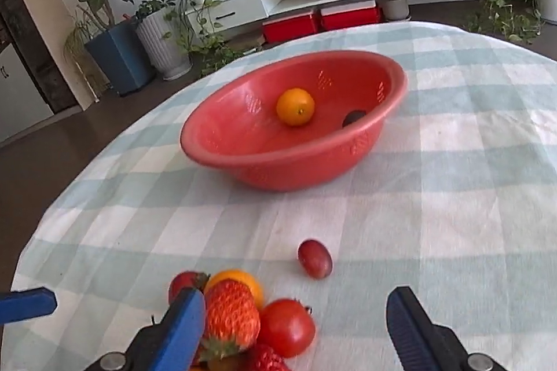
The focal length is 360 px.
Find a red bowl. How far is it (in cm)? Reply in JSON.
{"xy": [235, 133], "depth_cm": 34.7}
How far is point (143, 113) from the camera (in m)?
2.037
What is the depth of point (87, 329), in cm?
24.1
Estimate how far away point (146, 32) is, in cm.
202.9
